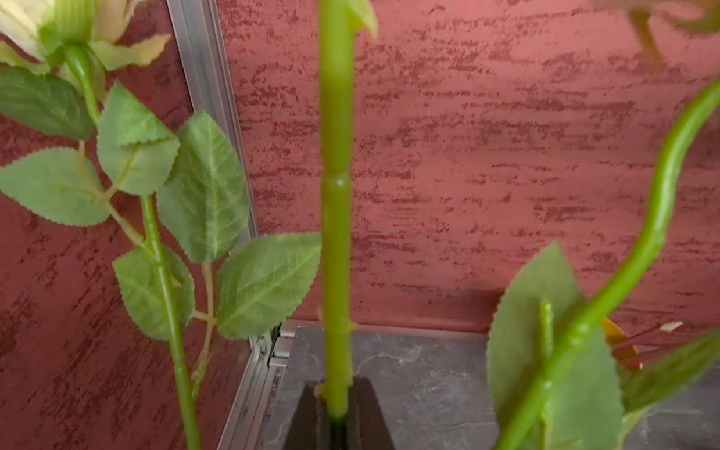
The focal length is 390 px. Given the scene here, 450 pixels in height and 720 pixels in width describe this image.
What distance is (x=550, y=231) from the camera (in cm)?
44.9

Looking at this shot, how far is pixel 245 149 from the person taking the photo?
0.424 m

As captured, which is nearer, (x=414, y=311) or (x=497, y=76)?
(x=497, y=76)

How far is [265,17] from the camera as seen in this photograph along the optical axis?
341 mm

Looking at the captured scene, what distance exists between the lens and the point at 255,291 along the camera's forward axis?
153 mm

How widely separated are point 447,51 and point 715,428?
1.438 ft

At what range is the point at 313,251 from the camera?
158 mm

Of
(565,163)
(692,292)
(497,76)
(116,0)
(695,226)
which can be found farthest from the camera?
(692,292)

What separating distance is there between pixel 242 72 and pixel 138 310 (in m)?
0.269

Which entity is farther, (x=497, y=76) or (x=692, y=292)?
(x=692, y=292)

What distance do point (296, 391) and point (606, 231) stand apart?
0.382 meters

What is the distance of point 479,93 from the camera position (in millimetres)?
365

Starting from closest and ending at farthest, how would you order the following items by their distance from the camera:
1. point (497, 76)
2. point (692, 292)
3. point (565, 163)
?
point (497, 76), point (565, 163), point (692, 292)

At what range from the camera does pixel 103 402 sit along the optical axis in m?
0.275

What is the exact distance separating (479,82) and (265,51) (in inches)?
8.06

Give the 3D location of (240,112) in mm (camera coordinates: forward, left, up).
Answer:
(399, 127, 112)

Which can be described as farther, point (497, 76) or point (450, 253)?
point (450, 253)

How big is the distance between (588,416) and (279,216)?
407mm

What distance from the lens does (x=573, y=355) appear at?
0.326 feet

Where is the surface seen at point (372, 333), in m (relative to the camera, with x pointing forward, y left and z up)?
(0.528, -0.015, -0.128)

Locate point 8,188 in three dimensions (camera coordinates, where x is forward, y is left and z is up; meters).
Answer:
(0.159, 0.151, 0.015)

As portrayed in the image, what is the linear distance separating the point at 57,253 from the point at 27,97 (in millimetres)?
124

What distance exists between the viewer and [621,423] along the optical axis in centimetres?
9.8
